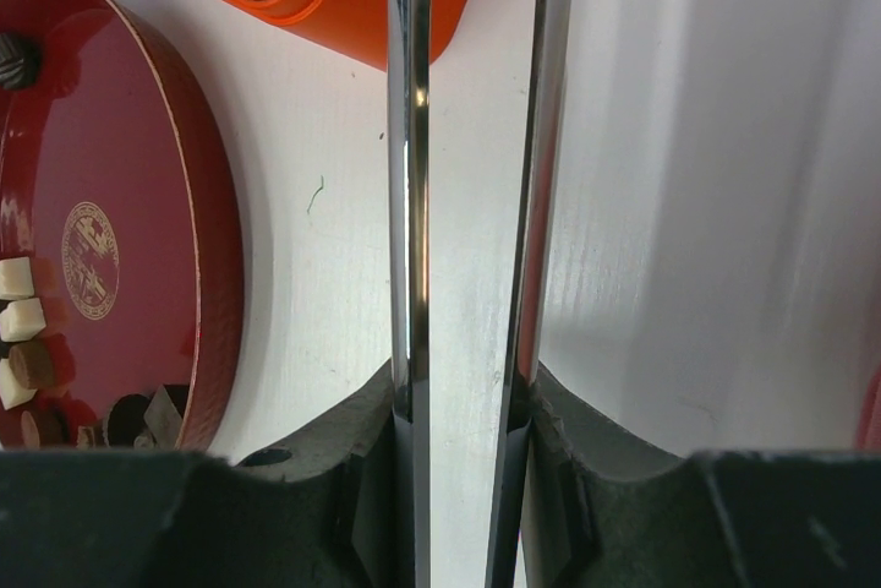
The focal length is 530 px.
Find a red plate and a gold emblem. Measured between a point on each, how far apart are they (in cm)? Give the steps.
Red plate: pixel (94, 183), depth ≈ 30.3 cm
Gold emblem: pixel (87, 241), depth ≈ 31.2 cm
Gap across the image ≈ 3.5 cm
Depth gap = 31.2 − 30.3 = 0.9 cm
Total distance = √(gap across the image² + depth gap²) = √(3.5² + 0.9²) = 3.6 cm
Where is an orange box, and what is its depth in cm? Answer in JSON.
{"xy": [343, 25], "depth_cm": 14.8}
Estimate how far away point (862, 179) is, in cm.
12.3
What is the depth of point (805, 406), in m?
0.132
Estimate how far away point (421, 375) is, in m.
0.104
